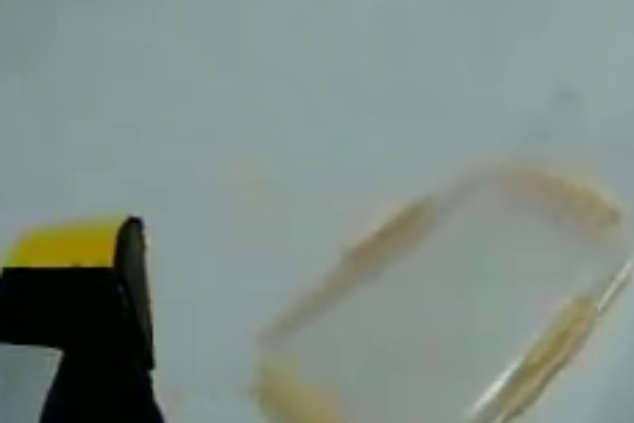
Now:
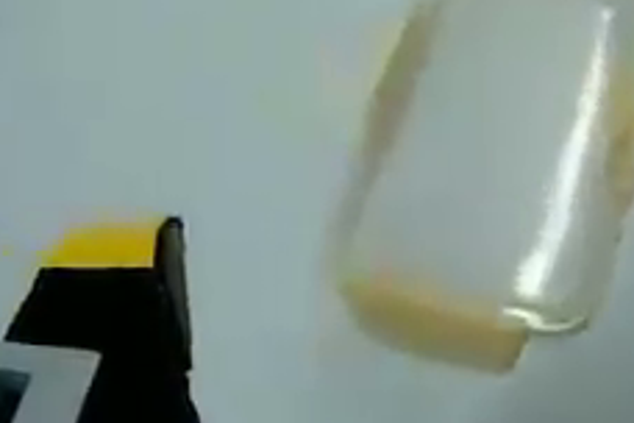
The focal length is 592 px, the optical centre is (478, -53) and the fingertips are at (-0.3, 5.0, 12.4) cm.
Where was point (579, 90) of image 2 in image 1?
[533, 321]
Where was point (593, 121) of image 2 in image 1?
[529, 346]
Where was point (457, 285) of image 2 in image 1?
[352, 412]
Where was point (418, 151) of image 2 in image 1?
[365, 308]
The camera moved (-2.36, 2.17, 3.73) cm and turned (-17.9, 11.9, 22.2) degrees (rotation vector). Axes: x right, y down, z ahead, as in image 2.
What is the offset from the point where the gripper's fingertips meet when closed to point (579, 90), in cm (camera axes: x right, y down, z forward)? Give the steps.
Same point in image 1: (533, 321)
Lens distortion: too large to triangulate
Estimated depth ≈ 24.7 cm
Right of the camera ≈ 4.4 cm
Down from the camera ≈ 6.2 cm
Offset = (right, down, depth) - fingertips = (4.4, 6.2, 24.7) - (-0.3, 5.0, 12.4) = (4.7, 1.2, 12.3) cm
Between the fingers? no
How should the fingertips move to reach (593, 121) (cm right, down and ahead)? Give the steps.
Same point in image 1: (529, 346)
Lens distortion: too large to triangulate
Estimated depth ≈ 23.6 cm
Right of the camera ≈ 4.8 cm
Down from the camera ≈ 7.2 cm
Offset = (right, down, depth) - fingertips = (4.8, 7.2, 23.6) - (-0.3, 5.0, 12.4) = (5.1, 2.2, 11.2) cm
Between the fingers? no
